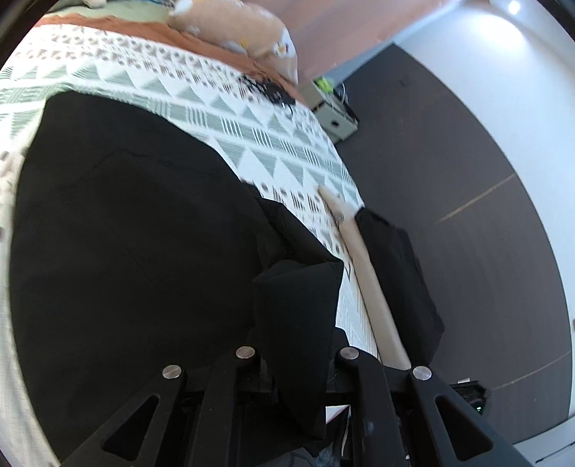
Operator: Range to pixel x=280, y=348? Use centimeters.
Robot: Approx. 6.8 centimeters
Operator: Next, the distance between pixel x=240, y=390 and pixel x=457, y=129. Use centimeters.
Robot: Approx. 160.7 centimeters
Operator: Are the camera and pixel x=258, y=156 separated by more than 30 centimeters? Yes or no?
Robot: Yes
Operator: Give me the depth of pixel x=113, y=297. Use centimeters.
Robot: Approx. 14.2 centimeters
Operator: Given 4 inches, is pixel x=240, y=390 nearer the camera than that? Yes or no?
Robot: Yes
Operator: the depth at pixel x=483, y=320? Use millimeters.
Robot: Approx. 933 millimeters
